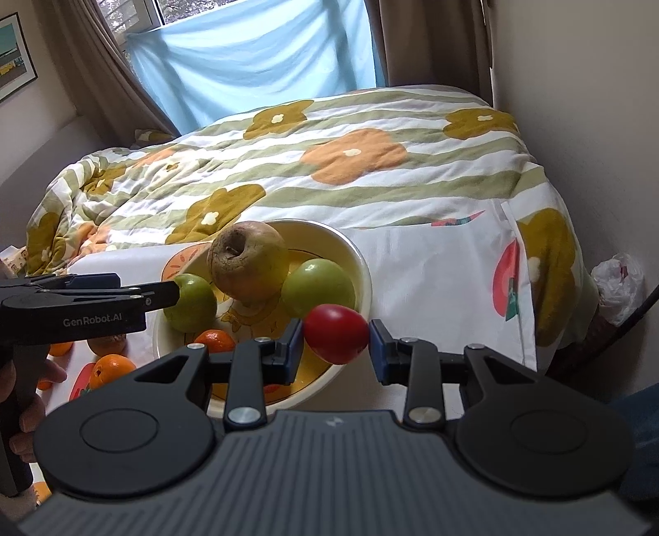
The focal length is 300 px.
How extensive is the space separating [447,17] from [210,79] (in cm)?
122.1

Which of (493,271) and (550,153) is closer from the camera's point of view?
(493,271)

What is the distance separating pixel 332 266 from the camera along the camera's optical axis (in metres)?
0.227

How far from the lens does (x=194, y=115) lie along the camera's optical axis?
4.990 feet

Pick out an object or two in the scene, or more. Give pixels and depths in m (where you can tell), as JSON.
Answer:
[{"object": "small orange", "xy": [214, 340], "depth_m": 0.221}, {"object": "green apple", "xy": [319, 287], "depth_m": 0.218}, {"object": "cream bowl", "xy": [363, 264], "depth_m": 0.246}, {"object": "plastic bag", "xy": [620, 285]}, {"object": "red fruit", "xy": [336, 332], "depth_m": 0.131}, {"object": "big brown apple", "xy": [247, 262], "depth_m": 0.239}]

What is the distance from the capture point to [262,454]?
0.045m

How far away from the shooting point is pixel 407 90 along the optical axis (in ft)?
3.400

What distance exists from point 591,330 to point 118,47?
2.295 metres

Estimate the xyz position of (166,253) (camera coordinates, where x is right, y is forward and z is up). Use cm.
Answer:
(-23.0, 38.2, -0.1)

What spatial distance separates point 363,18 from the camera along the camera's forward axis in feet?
3.748

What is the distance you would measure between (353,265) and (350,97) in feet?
3.241

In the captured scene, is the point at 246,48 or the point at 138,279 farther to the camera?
the point at 246,48

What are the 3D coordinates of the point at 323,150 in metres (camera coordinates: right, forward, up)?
(-0.025, 0.846, 0.294)

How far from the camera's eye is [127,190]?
1036 millimetres

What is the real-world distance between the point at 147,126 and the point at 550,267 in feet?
6.562

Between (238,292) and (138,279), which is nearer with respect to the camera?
(238,292)

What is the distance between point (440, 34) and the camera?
3.319ft

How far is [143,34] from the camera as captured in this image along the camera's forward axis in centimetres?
111.0
